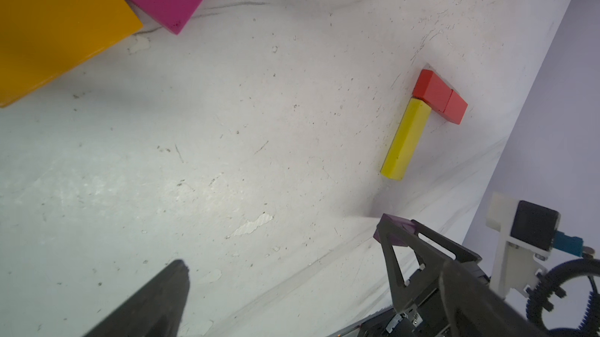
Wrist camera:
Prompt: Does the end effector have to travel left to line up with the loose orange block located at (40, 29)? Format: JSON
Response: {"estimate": true}

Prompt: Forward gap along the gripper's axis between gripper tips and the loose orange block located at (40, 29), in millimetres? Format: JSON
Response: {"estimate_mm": 40}

